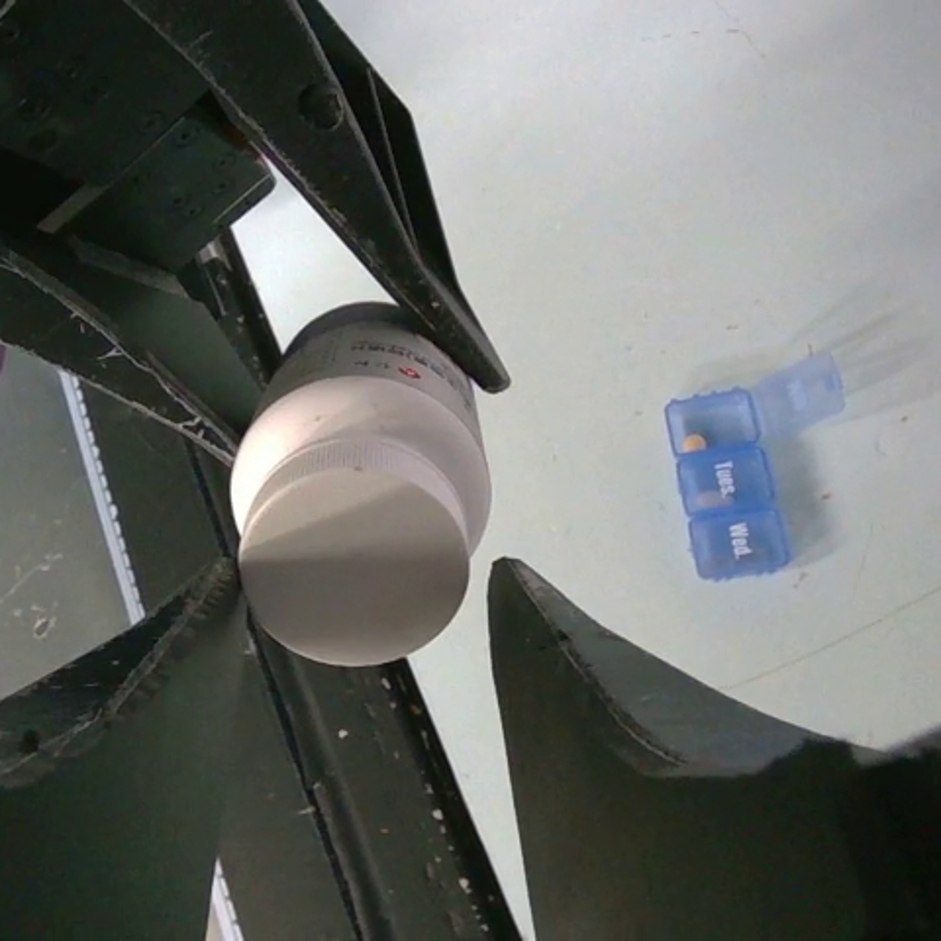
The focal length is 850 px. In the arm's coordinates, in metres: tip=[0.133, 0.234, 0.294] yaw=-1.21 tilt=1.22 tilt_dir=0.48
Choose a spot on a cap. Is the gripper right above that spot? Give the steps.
Cap: at (353, 569)
Going straight down, the gripper lands at: (368, 571)
Gap right in the picture: about 0.001 m
Gap up in the picture: about -0.003 m
Picture right, in the arm's axes = (cos(yaw), sin(yaw)) = (cos(-1.21), sin(-1.21)) = (0.353, -0.936)
Picture up, in the arm's axes = (-sin(yaw), cos(yaw)) = (0.936, 0.353)
Move = gap right * picture right + gap up * picture up = 0.001 * (0.353, -0.936) + (-0.003) * (0.936, 0.353) = (-0.002, -0.002) m
New position = tip + move = (0.133, 0.234) + (-0.002, -0.002) = (0.131, 0.232) m
Distance to move = sqrt((-0.002)^2 + (-0.002)^2) = 0.003 m
Lined up (within 0.02 m)? 0.003 < 0.02, so yes
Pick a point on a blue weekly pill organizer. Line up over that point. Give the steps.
Blue weekly pill organizer: at (734, 481)
Going straight down, the gripper lands at: (368, 571)
Gap right in the picture: about 0.085 m
Gap up in the picture: about 0.084 m
Picture right, in the arm's axes = (cos(yaw), sin(yaw)) = (cos(-1.21), sin(-1.21)) = (0.353, -0.936)
Picture up, in the arm's axes = (-sin(yaw), cos(yaw)) = (0.936, 0.353)
Move = gap right * picture right + gap up * picture up = 0.085 * (0.353, -0.936) + 0.084 * (0.936, 0.353) = (0.109, -0.050) m
New position = tip + move = (0.133, 0.234) + (0.109, -0.050) = (0.242, 0.184) m
Distance to move = sqrt(0.109^2 + (-0.050)^2) = 0.120 m
Already lined up (within 0.02 m)? 0.120 >= 0.02, so no
